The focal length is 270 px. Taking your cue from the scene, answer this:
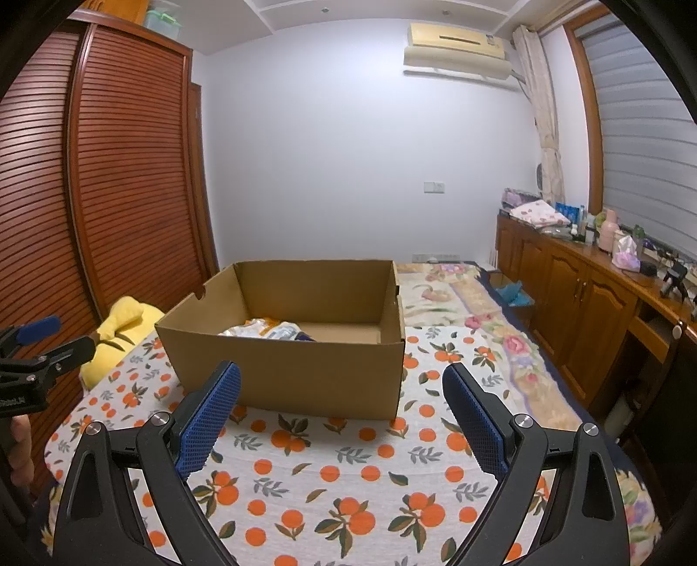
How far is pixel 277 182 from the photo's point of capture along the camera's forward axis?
2.057 metres

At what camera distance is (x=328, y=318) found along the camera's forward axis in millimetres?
508

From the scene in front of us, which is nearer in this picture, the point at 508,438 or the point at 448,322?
the point at 508,438

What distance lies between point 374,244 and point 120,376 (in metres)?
2.054

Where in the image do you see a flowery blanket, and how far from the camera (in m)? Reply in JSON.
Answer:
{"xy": [440, 291], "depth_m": 1.221}

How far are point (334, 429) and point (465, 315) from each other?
887mm

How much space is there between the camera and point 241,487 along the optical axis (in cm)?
21.0

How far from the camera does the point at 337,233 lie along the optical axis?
220.3 centimetres

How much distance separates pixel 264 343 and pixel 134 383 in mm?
312

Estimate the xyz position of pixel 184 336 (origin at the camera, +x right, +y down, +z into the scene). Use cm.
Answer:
(-18.5, 5.7, 27.5)

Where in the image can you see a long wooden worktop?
(610,270)

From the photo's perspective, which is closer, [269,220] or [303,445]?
[303,445]

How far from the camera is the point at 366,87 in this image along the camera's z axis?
1.663 metres

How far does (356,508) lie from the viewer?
19.3 cm

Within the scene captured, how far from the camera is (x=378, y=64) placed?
5.127 ft

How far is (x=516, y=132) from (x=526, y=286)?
4.325 feet

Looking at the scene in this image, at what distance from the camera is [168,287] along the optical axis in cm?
104.9

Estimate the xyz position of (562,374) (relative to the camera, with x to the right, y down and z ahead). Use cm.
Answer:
(126.5, 49.3, 109.5)

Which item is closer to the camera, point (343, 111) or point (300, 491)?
point (300, 491)
